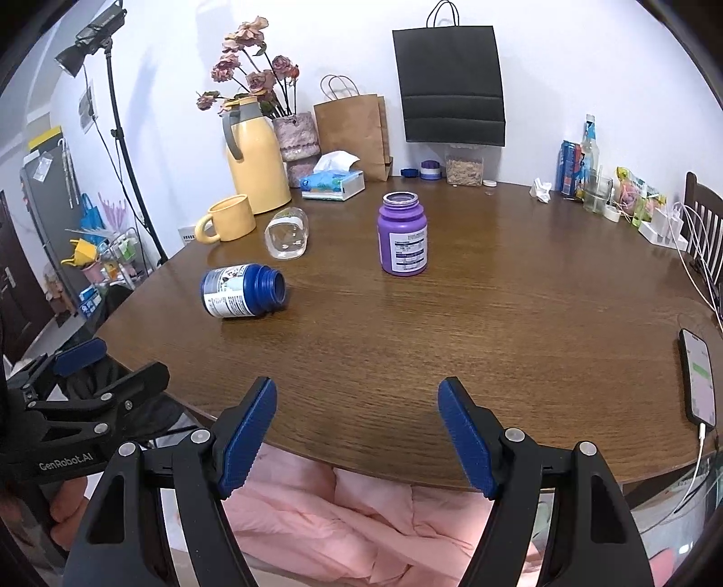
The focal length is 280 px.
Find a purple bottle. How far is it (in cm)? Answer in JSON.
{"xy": [403, 235], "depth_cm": 31.5}
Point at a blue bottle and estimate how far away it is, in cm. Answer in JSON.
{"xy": [242, 291], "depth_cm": 29.1}
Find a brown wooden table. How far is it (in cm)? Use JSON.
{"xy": [497, 325], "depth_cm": 26.8}
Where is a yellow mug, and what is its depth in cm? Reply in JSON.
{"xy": [228, 219], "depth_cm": 51.4}
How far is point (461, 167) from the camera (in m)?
0.615
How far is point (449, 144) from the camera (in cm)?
57.8
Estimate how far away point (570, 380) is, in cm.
19.8
